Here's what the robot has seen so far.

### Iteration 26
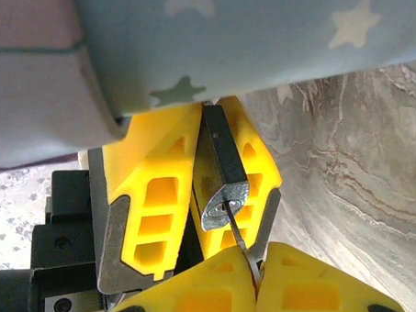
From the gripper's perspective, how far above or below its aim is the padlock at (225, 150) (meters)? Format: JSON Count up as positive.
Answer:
{"up_m": 0.022}
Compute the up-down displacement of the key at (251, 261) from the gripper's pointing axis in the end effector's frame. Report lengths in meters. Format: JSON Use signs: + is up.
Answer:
{"up_m": 0.011}

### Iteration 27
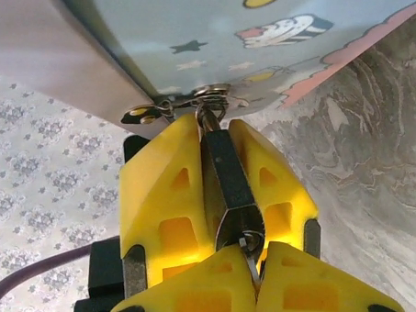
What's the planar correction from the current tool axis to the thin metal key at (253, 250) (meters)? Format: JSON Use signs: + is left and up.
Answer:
{"left_m": 0.001, "up_m": 0.008}
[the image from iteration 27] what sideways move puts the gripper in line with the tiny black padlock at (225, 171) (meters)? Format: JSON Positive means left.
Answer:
{"left_m": 0.008}
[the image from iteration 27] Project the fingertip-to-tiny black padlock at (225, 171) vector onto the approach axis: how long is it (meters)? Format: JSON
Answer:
{"value_m": 0.009}

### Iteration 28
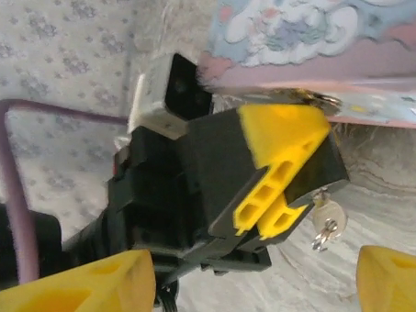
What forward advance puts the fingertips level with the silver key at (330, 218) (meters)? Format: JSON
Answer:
{"value_m": 0.055}

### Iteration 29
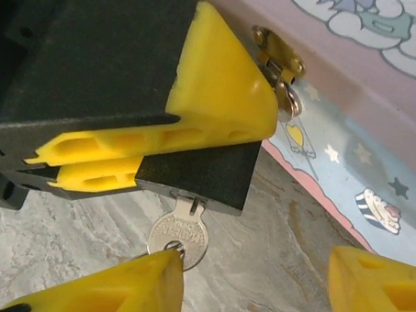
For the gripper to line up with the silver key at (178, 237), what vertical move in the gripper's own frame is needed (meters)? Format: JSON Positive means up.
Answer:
{"up_m": 0.004}
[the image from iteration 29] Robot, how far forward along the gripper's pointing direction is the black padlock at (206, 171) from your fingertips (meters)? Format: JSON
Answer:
{"value_m": 0.017}
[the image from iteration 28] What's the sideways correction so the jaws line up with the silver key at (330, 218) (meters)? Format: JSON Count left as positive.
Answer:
{"left_m": -0.034}
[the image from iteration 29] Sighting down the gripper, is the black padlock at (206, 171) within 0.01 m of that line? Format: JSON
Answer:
{"value": false}
